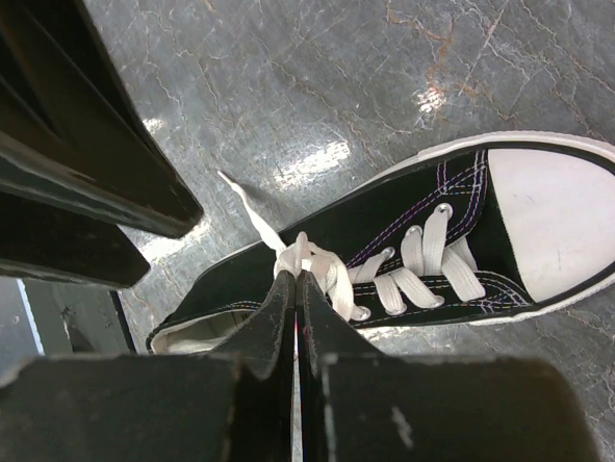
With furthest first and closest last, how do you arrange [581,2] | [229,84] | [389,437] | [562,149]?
[229,84]
[581,2]
[562,149]
[389,437]

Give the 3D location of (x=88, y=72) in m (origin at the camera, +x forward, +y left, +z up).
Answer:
(0.100, 0.055, 0.040)

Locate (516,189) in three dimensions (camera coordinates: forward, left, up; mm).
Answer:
(172, -89, 17)

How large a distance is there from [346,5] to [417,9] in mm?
44

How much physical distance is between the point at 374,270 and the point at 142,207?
0.383 ft

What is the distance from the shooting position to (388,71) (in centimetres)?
23.3

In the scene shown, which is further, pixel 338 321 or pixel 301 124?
pixel 301 124

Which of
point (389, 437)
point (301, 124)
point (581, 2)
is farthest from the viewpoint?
point (301, 124)

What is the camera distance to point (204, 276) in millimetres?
266

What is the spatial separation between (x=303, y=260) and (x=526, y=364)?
12.0 centimetres

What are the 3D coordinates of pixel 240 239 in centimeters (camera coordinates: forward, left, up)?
(28.8, 4.7, -0.6)

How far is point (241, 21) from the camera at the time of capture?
10.77 inches

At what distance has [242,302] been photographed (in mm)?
234

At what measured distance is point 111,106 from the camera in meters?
0.103

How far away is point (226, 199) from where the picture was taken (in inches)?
11.46

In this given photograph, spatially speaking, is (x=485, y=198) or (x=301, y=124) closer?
(x=485, y=198)

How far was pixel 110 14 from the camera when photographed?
32.8 centimetres

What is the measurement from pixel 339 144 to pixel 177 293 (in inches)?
6.85

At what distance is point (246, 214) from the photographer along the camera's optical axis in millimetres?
285

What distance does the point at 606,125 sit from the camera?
0.191 meters

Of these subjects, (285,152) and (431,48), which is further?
(285,152)

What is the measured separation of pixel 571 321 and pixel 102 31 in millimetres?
393

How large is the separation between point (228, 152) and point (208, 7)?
104 millimetres
